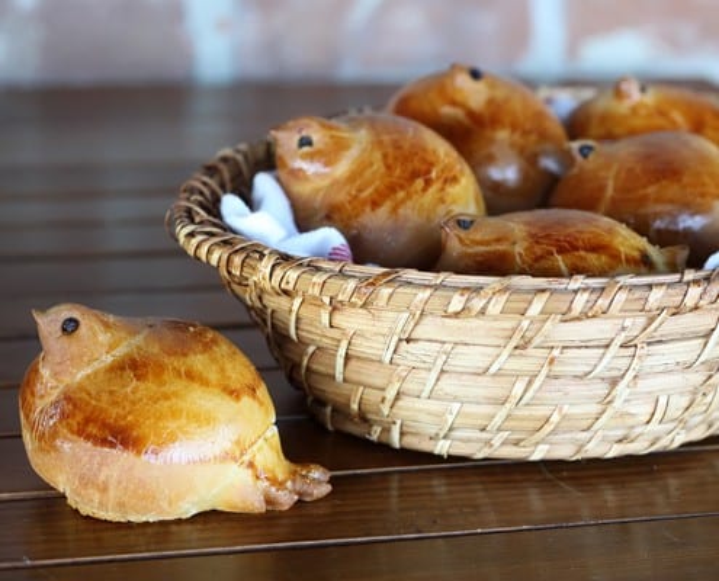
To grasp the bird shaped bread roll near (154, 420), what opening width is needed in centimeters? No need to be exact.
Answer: approx. 8 cm
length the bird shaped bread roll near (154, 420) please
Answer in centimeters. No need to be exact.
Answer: approx. 12 cm
